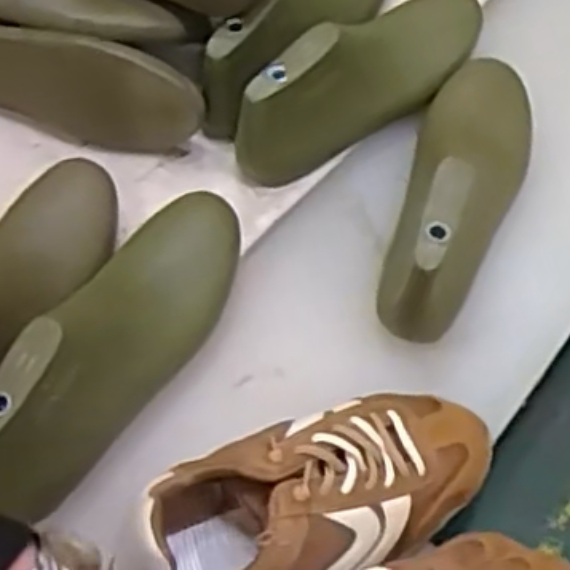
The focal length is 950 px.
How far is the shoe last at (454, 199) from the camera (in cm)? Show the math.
Endpoints: (496, 58), (420, 342)
Physical span ~ 22.2 cm
Apparent span = sqrt((496 - 420)**2 + (342 - 58)**2) = 294 px
Distance from the camera = focal length * physical span / apparent span = 950 * 22.2 / 294 = 71.7 cm
